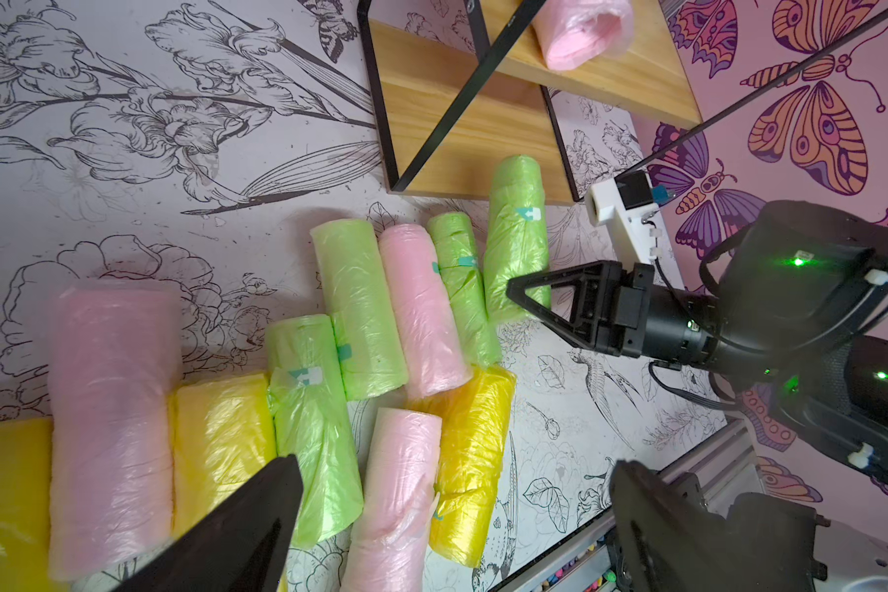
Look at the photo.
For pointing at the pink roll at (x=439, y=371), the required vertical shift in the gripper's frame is down.
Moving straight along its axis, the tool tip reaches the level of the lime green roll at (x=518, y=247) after 22 cm.
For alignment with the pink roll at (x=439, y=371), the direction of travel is left.
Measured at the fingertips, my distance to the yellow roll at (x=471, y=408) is 19 cm.
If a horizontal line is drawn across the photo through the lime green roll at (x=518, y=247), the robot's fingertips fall below it.
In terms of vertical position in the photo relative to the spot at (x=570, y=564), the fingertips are further up.
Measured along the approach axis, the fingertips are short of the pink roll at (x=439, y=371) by 16 cm.
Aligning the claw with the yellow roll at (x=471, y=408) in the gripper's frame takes 1 cm to the right and 12 cm down.
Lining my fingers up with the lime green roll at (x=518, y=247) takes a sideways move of 5 cm to the right.
